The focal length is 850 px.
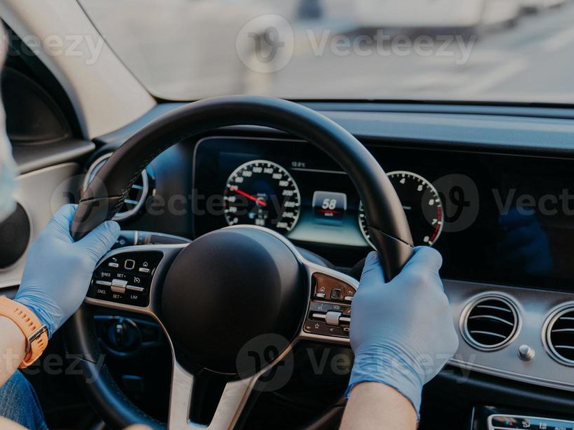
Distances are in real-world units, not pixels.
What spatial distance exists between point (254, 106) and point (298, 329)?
0.49 meters

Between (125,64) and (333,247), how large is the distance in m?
0.97

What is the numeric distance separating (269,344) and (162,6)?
14.3 m

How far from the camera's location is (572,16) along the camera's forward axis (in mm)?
15367

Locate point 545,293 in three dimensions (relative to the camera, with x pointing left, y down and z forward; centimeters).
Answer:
(-68, 21, 223)

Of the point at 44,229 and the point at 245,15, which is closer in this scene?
the point at 44,229

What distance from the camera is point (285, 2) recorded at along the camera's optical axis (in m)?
16.0

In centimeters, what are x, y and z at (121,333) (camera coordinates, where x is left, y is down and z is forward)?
(44, 31, 226)

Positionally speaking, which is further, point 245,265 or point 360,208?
point 360,208

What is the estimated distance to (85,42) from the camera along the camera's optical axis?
261cm

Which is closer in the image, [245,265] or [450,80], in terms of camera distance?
[245,265]

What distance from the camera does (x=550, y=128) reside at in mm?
2258

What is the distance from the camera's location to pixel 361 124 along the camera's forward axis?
2426mm

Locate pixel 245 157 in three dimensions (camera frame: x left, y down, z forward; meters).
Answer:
(0.12, -0.17, 2.47)

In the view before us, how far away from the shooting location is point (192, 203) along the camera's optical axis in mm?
2528

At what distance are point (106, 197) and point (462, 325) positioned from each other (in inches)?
38.9

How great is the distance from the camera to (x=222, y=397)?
1.83 m

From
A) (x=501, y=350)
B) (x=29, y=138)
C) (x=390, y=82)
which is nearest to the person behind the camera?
(x=501, y=350)

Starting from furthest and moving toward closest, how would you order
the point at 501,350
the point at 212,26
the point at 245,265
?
the point at 212,26 > the point at 501,350 > the point at 245,265

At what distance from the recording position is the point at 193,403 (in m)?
1.88

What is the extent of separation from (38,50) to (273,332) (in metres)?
1.23

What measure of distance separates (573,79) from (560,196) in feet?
27.2

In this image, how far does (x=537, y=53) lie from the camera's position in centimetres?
1204
